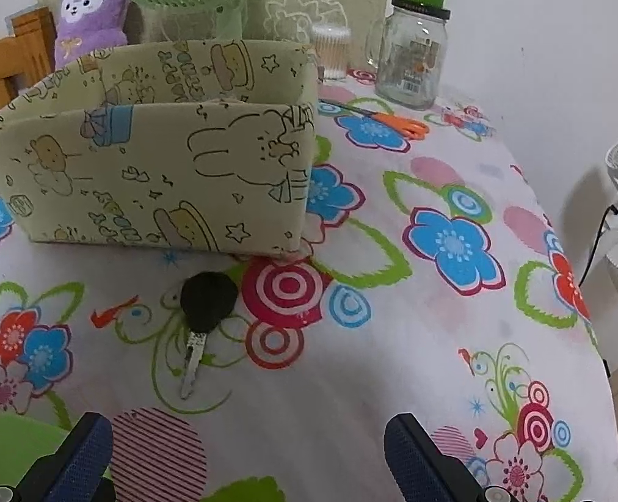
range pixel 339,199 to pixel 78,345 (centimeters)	20.4
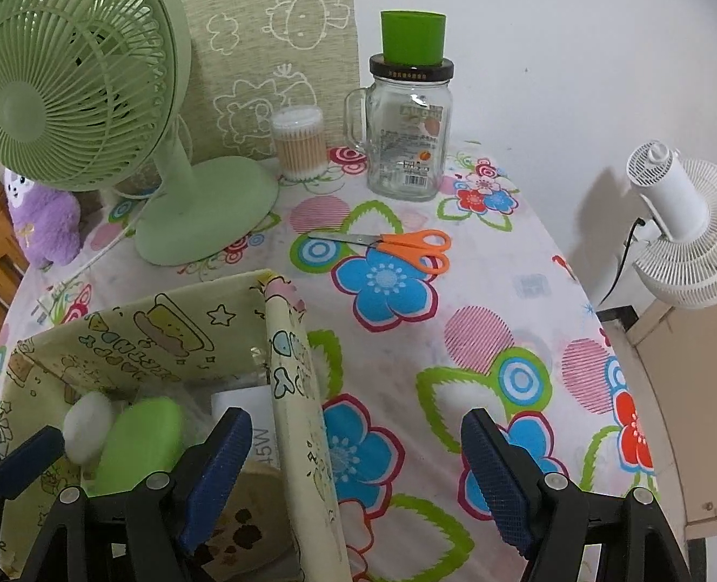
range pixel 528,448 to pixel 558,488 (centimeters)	14.3
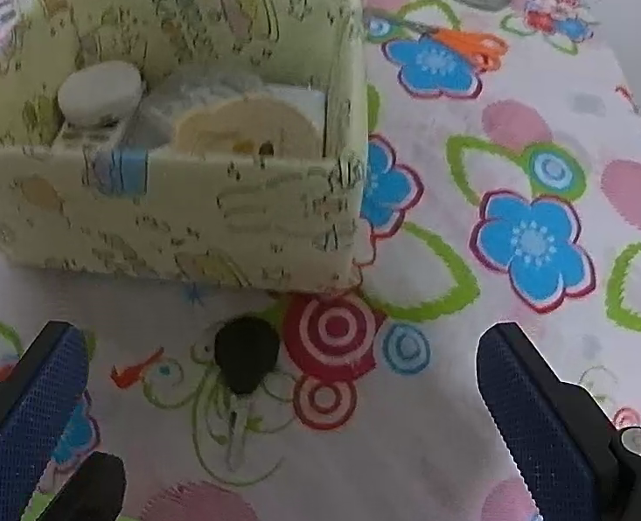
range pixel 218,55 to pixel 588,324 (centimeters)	27.7
